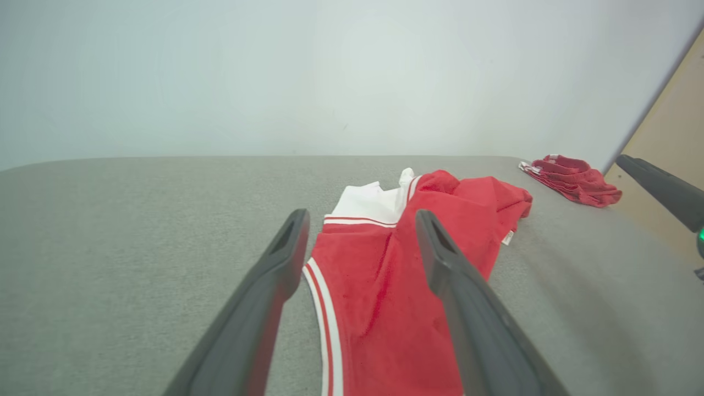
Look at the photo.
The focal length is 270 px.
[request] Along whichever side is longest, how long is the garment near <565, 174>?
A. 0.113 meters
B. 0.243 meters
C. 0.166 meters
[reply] C.
